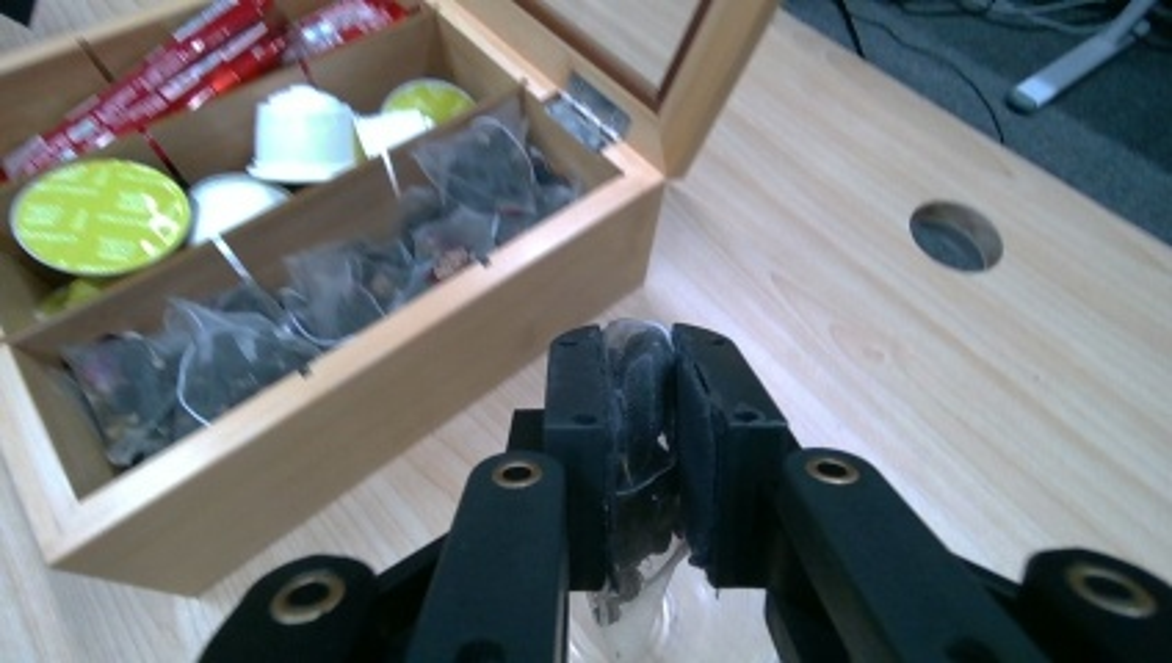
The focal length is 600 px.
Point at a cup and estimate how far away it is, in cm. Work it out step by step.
Location: (302, 147)
Edges: (255, 135), (352, 135)
Size in the image = 352 - 255 = 97 px
Actual size: about 4.0 cm
Distance = focal length * actual size / size in the image = 600 * 4.0 / 97 = 24.7 cm
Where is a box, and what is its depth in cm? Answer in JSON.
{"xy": [156, 526], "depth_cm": 17.6}
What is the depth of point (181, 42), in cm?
27.4
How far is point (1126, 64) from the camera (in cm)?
145.9
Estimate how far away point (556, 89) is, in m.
0.26
